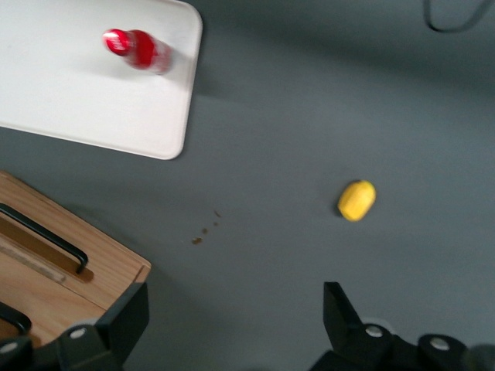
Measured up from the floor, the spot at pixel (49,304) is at 17 centimeters.
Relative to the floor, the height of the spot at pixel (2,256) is 16 centimeters.
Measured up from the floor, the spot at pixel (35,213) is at 5 centimeters.
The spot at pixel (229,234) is 0 centimeters above the floor.
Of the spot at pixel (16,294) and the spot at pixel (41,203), the spot at pixel (41,203) is lower.
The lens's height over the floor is 56 centimeters.
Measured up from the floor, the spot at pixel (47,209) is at 3 centimeters.
